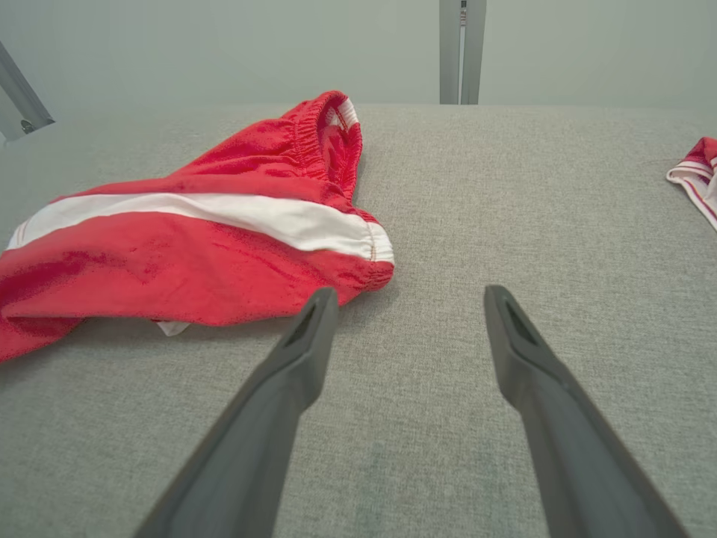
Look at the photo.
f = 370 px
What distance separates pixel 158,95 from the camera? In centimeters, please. 84.9 centimeters
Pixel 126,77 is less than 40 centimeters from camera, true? nope
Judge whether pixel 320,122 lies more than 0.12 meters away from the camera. yep
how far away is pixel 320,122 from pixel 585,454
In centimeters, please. 27.5 centimeters
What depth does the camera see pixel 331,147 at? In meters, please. 0.293 meters
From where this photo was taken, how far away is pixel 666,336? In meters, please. 0.175 meters
